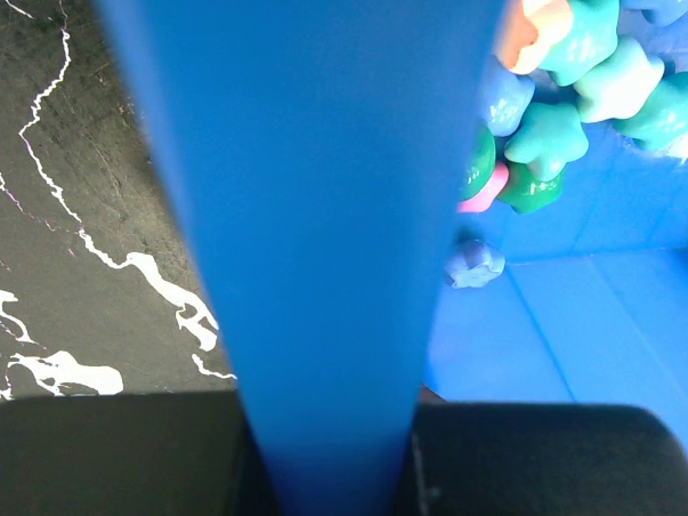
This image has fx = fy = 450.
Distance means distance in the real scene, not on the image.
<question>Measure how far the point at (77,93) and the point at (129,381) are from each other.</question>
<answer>11.3 cm</answer>
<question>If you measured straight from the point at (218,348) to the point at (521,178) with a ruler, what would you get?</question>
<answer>13.4 cm</answer>
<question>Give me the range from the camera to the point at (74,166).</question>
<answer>13.6 cm</answer>
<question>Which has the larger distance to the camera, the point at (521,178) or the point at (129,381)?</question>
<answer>The point at (129,381)</answer>
